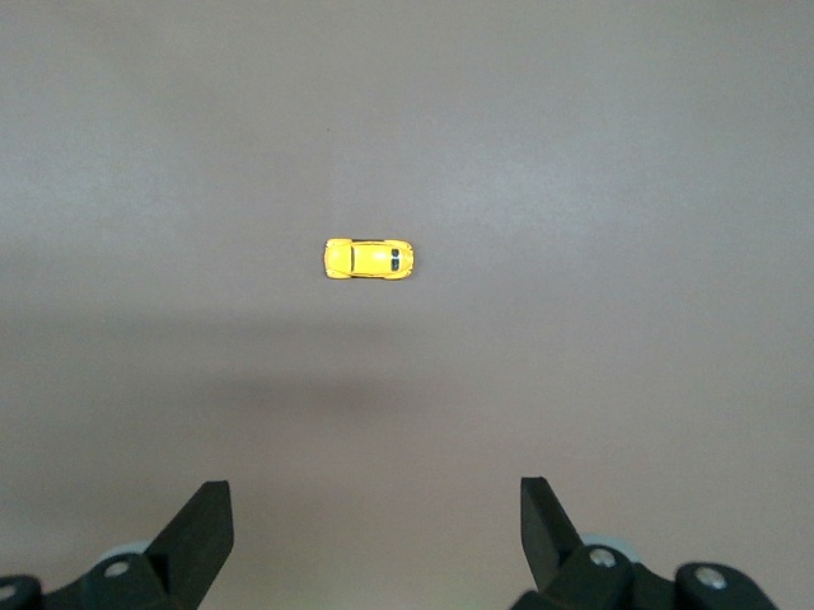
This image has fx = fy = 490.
<question>Give the true size of the yellow beetle car along its longest axis.
Options: 15.6 centimeters | 10.4 centimeters | 4.6 centimeters | 6.9 centimeters</question>
<answer>10.4 centimeters</answer>
<question>For the yellow beetle car, is its width over 10 centimeters?
Options: Yes | No</question>
<answer>No</answer>
<question>For this image, determine the depth of the yellow beetle car.
Options: 107.5 centimeters | 29.0 centimeters | 15.0 centimeters | 55.8 centimeters</question>
<answer>55.8 centimeters</answer>
